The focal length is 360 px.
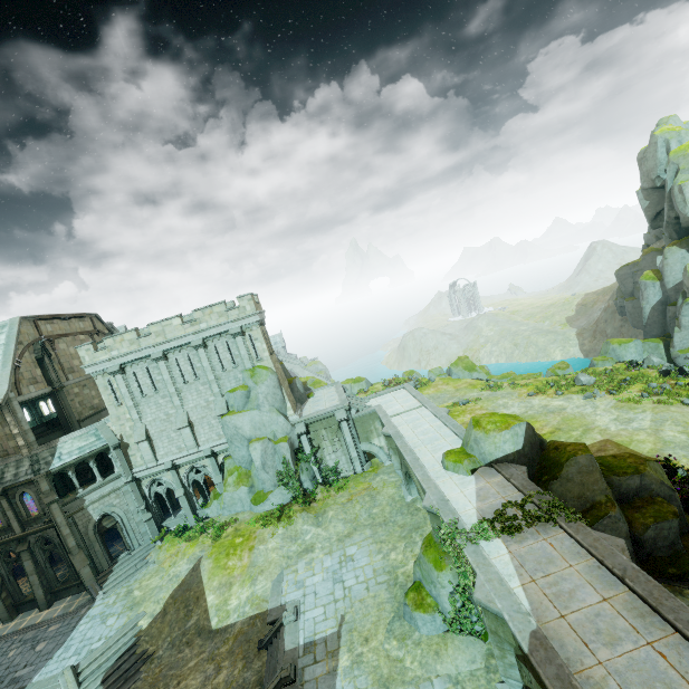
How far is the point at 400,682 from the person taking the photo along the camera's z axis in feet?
45.3

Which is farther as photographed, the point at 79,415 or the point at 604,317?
the point at 604,317

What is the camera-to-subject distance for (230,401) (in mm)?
28480

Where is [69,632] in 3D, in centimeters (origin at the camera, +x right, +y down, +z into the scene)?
(-1721, 1810, 2235)

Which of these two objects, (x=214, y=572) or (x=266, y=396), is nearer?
(x=214, y=572)

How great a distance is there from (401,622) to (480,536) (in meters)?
6.73

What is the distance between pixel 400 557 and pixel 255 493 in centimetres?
1294

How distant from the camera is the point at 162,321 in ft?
91.6

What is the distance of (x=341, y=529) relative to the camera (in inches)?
938

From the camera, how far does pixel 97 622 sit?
22447mm

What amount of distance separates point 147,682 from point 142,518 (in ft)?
39.9

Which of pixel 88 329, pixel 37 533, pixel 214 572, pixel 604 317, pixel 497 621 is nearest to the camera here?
pixel 497 621

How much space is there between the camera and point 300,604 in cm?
1896

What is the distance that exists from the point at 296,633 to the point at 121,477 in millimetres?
19331

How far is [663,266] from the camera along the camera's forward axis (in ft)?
116

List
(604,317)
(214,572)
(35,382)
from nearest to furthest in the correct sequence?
(214,572), (35,382), (604,317)

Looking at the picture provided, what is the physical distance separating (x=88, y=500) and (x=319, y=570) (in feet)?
60.9

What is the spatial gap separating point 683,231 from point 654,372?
14334 millimetres

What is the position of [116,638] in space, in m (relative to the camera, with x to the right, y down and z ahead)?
(-13.17, 17.02, 20.59)

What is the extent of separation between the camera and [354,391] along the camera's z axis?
49.4m

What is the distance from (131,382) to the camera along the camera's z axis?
28.4m

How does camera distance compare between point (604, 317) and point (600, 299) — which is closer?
point (604, 317)

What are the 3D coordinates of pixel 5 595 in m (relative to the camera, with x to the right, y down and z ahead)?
(-23.65, 17.56, 24.90)
